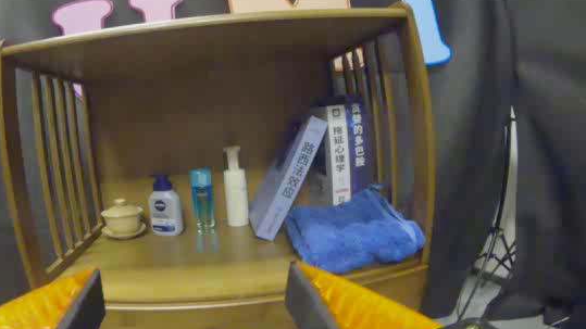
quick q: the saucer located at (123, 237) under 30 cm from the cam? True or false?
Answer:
false
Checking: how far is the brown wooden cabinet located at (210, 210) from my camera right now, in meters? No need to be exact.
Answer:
0.67 m
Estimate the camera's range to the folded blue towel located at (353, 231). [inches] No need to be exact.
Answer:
19 in
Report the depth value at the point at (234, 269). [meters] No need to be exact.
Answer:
0.50 m
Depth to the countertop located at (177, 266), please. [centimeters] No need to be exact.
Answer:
51 cm
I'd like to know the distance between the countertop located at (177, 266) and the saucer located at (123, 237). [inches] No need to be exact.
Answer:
7 in
